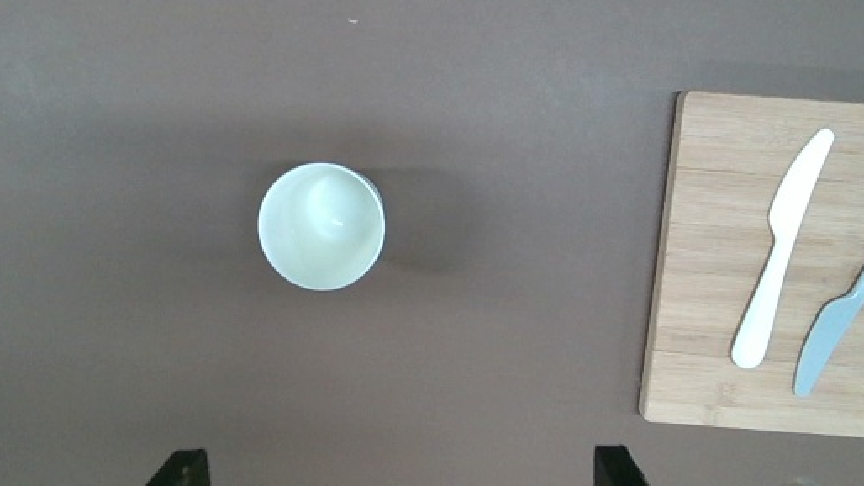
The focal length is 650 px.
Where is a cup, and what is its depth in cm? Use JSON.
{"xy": [323, 209], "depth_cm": 46.3}
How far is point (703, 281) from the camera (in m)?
0.453
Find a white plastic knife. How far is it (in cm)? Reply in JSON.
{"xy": [797, 187], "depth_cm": 44.0}
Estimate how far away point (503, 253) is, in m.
0.466
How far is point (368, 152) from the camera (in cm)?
45.8
